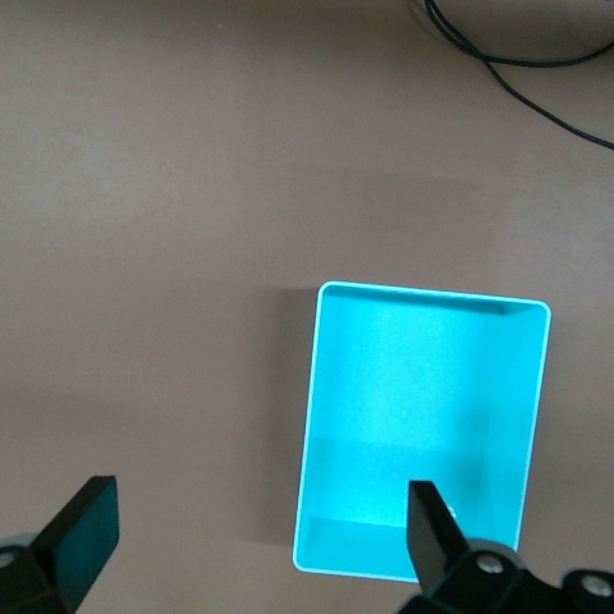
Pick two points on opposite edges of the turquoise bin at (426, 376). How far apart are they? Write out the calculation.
True size ≈ 25.8 cm
Edges: (307, 424), (531, 446)
Size in pixels = √((531 - 307)² + (446 - 424)²) = 225 px
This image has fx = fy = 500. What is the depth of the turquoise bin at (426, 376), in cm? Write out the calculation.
Distance from the camera = focal length · true size / size in pixels = 500 · 25.8 / 225 = 57.3 cm
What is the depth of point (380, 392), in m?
0.617
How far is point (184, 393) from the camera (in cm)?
62.7
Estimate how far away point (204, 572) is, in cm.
64.9
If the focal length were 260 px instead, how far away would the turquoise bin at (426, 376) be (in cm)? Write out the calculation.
Distance from the camera = focal length · true size / size in pixels = 260 · 25.8 / 225 = 29.8 cm
